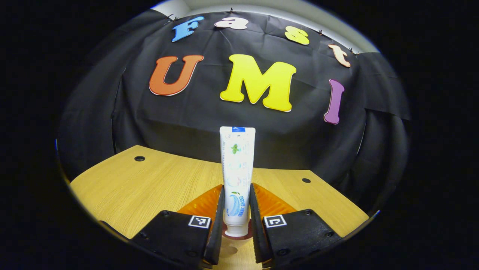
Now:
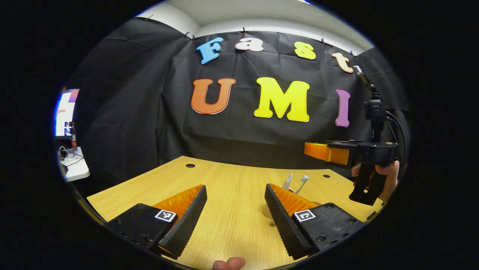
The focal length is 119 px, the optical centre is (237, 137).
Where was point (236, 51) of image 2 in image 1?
[214, 29]
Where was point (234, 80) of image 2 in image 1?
[203, 57]
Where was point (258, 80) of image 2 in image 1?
[231, 57]
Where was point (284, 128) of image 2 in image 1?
[258, 118]
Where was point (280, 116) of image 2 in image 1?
[253, 101]
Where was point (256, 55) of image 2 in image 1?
[236, 33]
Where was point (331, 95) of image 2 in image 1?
[322, 84]
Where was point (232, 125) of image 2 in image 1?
[191, 109]
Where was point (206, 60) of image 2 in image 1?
[177, 38]
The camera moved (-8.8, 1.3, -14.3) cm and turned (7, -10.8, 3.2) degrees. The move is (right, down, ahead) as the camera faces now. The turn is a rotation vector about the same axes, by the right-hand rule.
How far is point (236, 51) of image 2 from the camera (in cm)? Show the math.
In image 1: (214, 29)
Lens distortion: too large to triangulate
Estimated depth ~ 67.5 cm
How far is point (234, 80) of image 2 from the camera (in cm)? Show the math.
In image 1: (203, 57)
Lens distortion: too large to triangulate
Estimated depth ~ 68.8 cm
